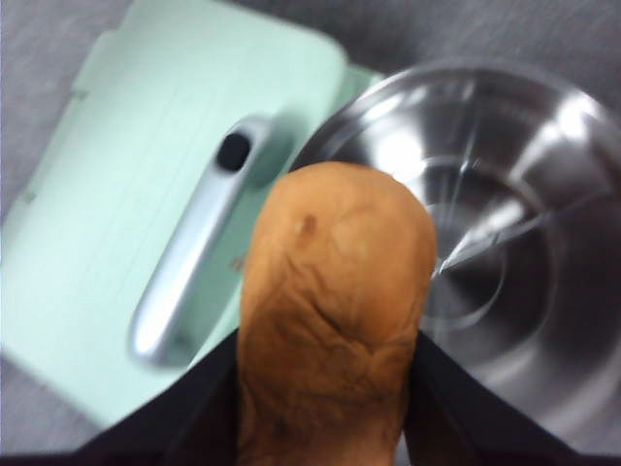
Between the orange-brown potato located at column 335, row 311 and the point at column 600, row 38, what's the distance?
approximately 32.2cm
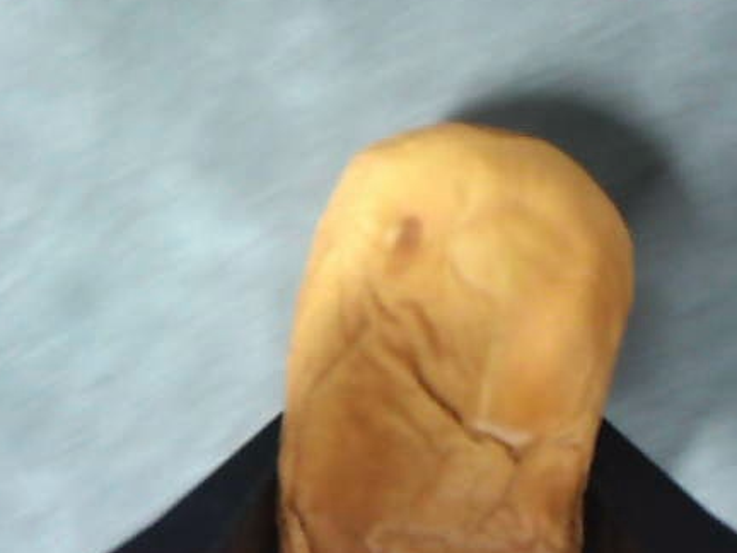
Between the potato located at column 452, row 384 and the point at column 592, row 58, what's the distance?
approximately 6.5cm
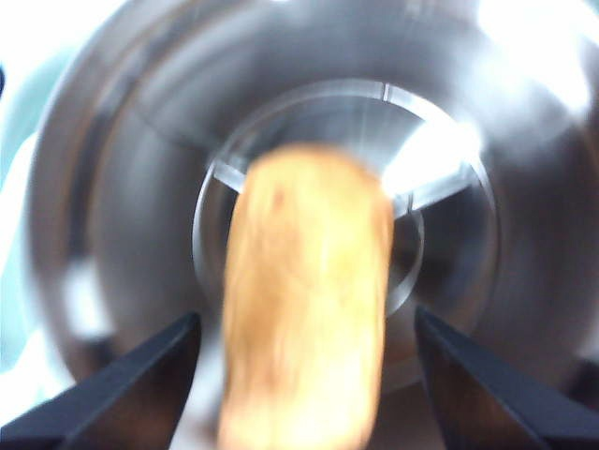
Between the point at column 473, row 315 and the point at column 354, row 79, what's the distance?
approximately 11.6cm
